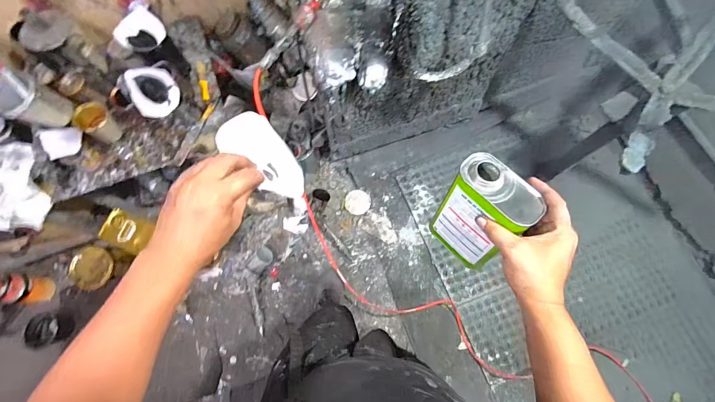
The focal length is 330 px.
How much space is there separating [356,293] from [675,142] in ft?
4.541

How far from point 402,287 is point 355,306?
218 mm

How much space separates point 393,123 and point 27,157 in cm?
119.7

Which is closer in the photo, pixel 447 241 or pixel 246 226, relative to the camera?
pixel 447 241

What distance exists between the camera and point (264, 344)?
52.29 inches

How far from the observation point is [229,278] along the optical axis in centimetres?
143.5

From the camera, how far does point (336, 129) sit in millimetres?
1312

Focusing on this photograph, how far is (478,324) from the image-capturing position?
1349 millimetres

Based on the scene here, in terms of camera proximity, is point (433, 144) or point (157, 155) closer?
point (157, 155)

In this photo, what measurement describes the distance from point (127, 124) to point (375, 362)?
3.432 ft

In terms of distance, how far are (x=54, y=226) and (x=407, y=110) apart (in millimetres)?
1414

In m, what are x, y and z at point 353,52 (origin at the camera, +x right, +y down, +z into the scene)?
(-0.008, -0.296, 0.662)

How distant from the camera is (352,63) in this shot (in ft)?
2.157

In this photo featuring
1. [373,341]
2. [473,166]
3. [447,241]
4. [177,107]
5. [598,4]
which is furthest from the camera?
[598,4]

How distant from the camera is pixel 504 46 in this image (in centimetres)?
108.8

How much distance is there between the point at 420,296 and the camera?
1.393 metres

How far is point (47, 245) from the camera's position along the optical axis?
138.4cm

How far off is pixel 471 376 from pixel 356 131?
106.0cm

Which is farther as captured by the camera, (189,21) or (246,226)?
(246,226)

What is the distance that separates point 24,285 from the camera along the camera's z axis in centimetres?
136.5

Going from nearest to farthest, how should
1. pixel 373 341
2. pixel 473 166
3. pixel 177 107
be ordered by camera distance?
pixel 473 166 < pixel 373 341 < pixel 177 107

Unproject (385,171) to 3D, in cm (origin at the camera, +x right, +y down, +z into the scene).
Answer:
(12.9, -13.5, 154.4)

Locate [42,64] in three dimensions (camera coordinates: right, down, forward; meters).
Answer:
(-0.903, -0.392, 0.953)
